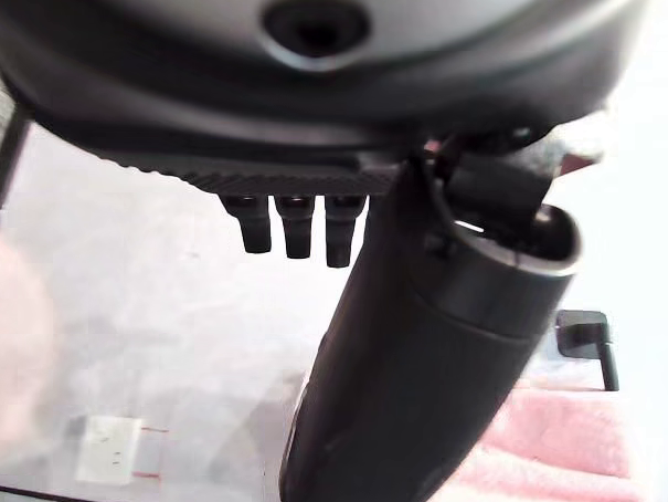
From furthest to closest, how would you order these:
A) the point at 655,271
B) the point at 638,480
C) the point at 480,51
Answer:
the point at 655,271 → the point at 638,480 → the point at 480,51

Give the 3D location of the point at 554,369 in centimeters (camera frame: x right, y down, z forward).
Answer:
(24.4, 13.1, 36.4)

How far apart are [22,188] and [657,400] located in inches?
44.73

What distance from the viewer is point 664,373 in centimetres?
38.8

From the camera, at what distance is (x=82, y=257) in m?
0.625

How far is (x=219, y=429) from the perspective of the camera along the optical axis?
1.595 feet

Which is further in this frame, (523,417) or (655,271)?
(655,271)

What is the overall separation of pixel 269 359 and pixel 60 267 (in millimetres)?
460

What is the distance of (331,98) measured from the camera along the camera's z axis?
4.8 cm

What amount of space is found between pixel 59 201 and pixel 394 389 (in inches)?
33.09

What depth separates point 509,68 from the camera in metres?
0.044

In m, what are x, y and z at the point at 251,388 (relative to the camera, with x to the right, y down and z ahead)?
(-0.123, 0.204, 0.492)

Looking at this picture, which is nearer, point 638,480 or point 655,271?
point 638,480

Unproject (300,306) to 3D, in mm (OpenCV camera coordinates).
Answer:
(-50, 86, 507)

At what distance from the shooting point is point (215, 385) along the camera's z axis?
1.656 ft

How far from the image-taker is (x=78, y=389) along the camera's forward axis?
554mm

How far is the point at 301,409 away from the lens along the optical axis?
92 mm

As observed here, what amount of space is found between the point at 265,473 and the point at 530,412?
34.9 cm

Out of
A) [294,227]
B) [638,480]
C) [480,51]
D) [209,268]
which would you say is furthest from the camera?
[209,268]

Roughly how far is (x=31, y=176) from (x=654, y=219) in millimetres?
1112

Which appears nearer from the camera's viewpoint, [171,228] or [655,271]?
[655,271]

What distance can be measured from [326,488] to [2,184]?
928 mm

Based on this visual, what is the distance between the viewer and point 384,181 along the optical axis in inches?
2.85
